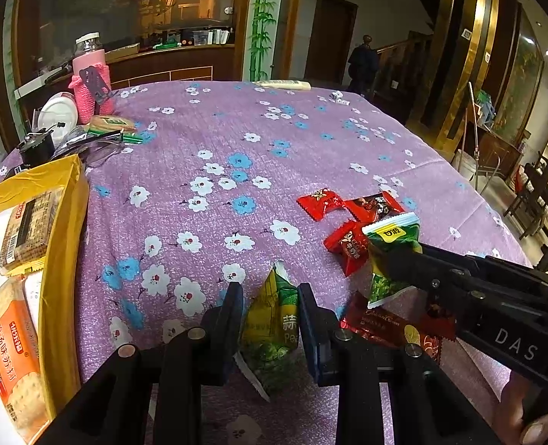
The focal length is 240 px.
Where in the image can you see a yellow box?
(63,231)

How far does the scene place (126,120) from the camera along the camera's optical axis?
0.290 m

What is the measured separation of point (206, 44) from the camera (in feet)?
2.697

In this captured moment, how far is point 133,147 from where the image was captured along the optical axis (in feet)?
0.838

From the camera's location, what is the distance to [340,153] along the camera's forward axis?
31.0 cm

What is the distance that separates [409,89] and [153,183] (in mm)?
3461

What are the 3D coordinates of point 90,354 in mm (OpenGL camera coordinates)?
(-115, -82, -95)

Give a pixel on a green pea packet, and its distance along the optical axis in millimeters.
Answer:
(271, 331), 93 millimeters

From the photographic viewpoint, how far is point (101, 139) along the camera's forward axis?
22.4cm

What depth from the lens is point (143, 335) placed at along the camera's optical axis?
113 millimetres

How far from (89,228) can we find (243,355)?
16.1cm

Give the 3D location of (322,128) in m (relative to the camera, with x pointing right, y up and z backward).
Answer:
(0.080, 0.154, -0.359)

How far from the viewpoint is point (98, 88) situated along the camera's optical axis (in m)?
0.262

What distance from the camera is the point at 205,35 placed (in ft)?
2.592

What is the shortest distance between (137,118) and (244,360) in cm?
39.9

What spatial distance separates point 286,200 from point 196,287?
0.118m

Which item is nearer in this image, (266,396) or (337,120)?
(266,396)

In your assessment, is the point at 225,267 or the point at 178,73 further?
the point at 178,73

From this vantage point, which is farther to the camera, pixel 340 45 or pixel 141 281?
pixel 340 45
